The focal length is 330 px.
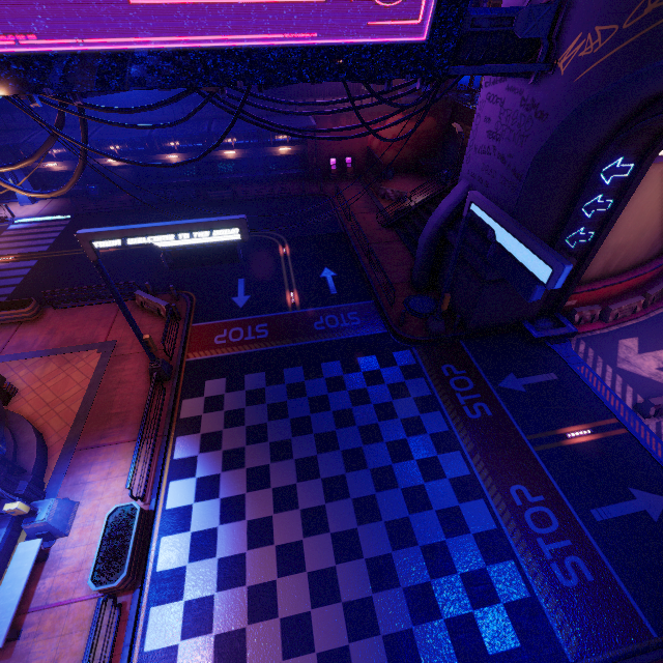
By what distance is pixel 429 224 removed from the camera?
17.7 m

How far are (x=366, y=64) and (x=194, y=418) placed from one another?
554 inches

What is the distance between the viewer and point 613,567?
10.2 metres

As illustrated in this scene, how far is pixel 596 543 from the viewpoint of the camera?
10.7 meters

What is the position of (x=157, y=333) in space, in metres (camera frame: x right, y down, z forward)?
(-9.22, 0.08, 17.61)

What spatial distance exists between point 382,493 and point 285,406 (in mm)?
5305

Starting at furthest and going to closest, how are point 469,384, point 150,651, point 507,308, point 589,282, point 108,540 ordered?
point 589,282 > point 507,308 > point 469,384 > point 108,540 > point 150,651

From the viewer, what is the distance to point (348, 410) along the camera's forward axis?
14312 millimetres

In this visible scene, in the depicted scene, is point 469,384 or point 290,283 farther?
point 290,283

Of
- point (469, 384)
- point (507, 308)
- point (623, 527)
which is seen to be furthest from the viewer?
point (507, 308)

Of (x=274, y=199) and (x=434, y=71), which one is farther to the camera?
(x=274, y=199)

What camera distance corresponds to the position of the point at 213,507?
11.6 m

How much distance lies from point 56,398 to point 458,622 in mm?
17457

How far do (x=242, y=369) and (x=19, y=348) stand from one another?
461 inches

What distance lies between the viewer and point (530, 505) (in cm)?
1153

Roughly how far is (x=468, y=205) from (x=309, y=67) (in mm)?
7311

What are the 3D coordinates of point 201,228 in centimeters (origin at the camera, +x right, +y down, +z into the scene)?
(-434, -344, 1108)

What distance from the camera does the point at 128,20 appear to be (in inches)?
311

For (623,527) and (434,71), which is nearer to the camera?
(434,71)

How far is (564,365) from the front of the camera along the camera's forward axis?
16000 mm

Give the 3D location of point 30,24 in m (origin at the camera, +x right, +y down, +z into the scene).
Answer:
(-6.95, -7.09, 7.66)

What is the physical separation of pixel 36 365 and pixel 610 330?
29267 millimetres

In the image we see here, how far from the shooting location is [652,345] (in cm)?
1688
